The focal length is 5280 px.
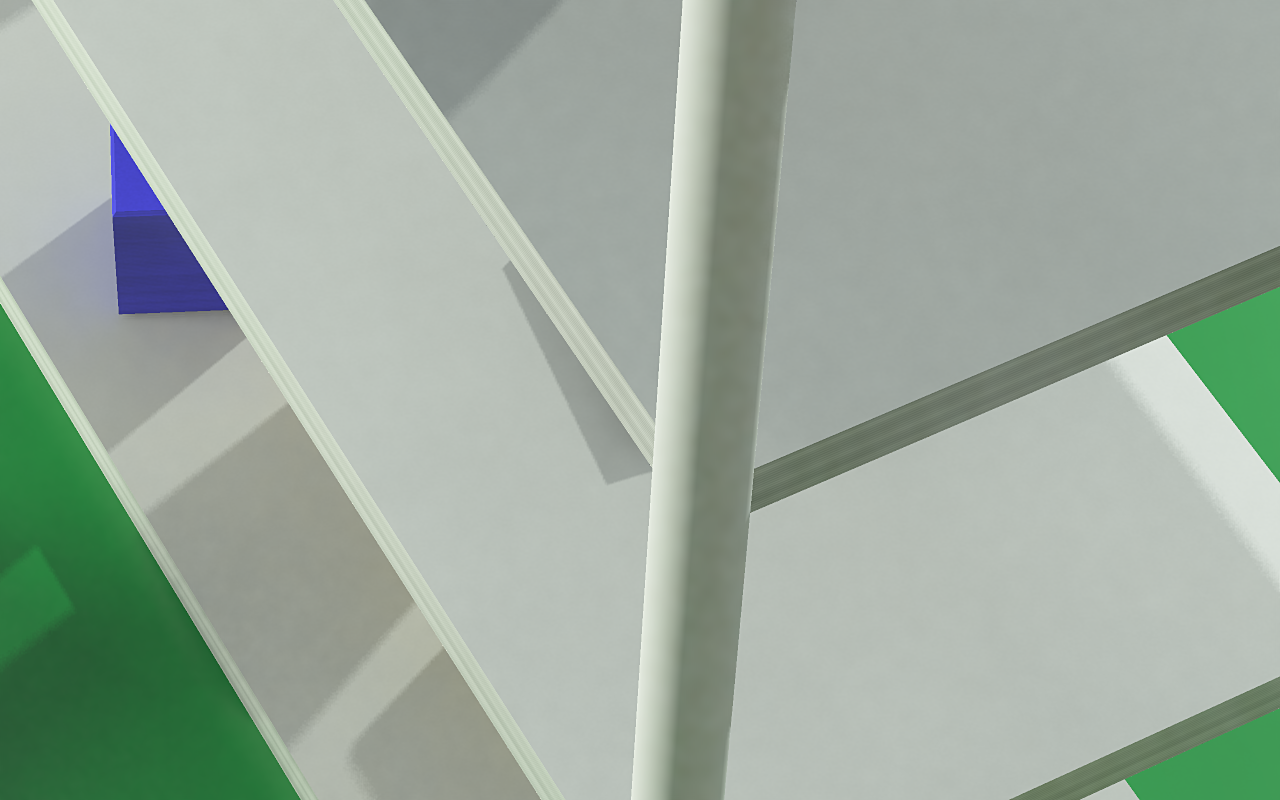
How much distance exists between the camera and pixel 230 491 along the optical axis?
46.77 inches

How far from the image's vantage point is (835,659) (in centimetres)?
99.4

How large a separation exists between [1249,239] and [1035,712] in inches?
5.62

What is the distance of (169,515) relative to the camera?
1183 mm

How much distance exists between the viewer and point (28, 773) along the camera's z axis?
115.4 centimetres

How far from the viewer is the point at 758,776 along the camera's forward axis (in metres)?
0.98

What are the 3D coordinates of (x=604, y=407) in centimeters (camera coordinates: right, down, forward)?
(-0.7, 0.1, 102.9)

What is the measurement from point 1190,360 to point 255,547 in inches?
8.91

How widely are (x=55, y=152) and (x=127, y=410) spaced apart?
3.12 inches

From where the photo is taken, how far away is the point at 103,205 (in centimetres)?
123.7

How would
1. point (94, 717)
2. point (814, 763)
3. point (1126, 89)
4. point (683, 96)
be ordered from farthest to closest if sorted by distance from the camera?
point (94, 717), point (814, 763), point (1126, 89), point (683, 96)

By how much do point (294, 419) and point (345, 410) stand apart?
0.579ft

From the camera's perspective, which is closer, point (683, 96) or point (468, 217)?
point (683, 96)

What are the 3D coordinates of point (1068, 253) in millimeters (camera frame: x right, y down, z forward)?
(71, -24, 874)

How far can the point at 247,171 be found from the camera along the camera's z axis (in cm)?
106.2

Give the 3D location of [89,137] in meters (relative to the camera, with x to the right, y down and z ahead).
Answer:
(-0.130, -0.062, 1.250)

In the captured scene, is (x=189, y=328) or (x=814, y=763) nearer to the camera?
(x=814, y=763)

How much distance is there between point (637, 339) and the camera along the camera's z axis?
2.821ft

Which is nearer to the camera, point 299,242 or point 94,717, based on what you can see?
point 299,242

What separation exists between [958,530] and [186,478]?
0.788 feet

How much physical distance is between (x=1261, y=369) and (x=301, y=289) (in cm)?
28.6

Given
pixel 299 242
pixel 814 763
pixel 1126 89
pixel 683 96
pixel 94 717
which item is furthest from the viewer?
pixel 94 717

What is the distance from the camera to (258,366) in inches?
47.63
